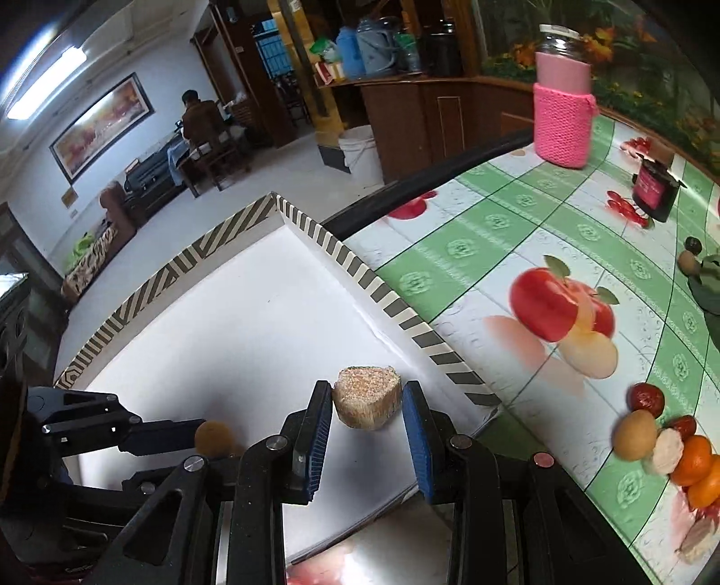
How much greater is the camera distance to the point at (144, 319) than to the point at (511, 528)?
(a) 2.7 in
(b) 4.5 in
b
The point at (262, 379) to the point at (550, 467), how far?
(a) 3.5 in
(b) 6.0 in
b
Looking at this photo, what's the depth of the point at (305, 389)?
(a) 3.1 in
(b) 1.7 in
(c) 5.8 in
c
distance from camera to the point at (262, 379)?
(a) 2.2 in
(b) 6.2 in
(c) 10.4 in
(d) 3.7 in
b
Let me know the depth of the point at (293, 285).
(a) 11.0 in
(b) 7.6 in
b
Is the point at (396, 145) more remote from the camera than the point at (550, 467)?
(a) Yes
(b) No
a
